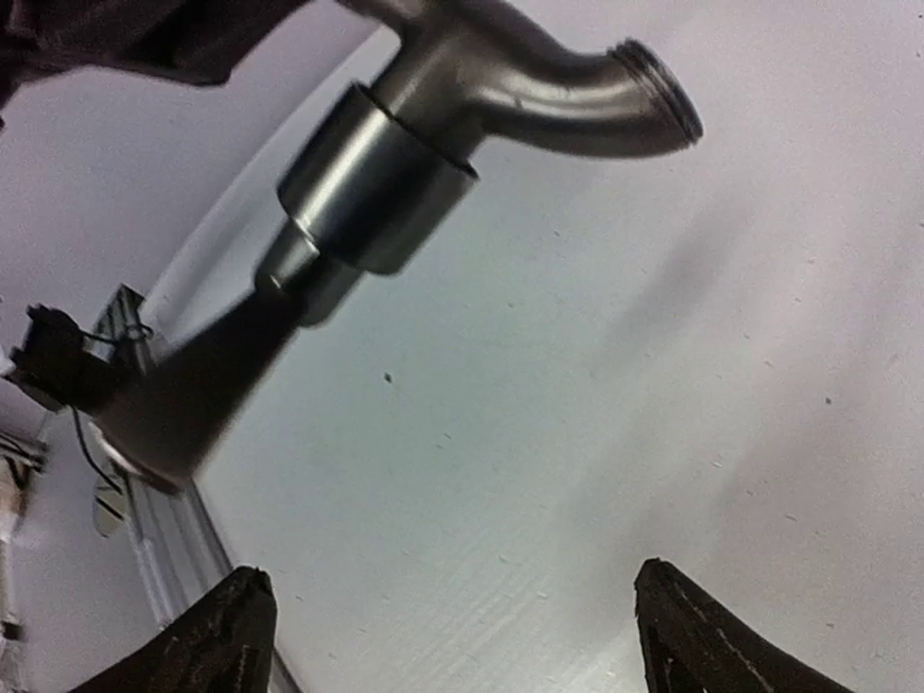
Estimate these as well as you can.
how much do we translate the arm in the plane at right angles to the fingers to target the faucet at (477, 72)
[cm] 0.2 cm to the right; 9.5 cm up
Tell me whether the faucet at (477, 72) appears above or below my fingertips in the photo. Above
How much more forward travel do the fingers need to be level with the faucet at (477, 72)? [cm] Approx. 2.0 cm
